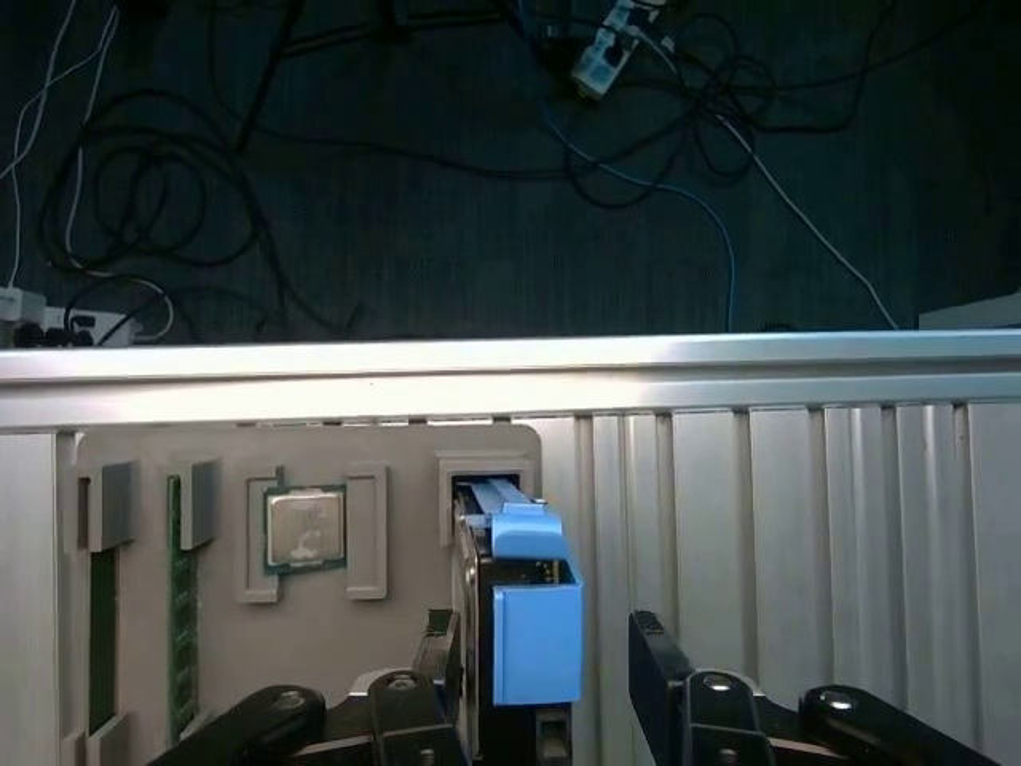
Determine the distance from the CPU chip at (305, 532) to the grey holder plate at (412, 544). Round it.
=> about 2 in
Could a parallel gripper set to 3 in close around the CPU chip?
=> yes
Is the blue-railed disk nearer the camera than the CPU chip, or is it the reverse?
=> the blue-railed disk
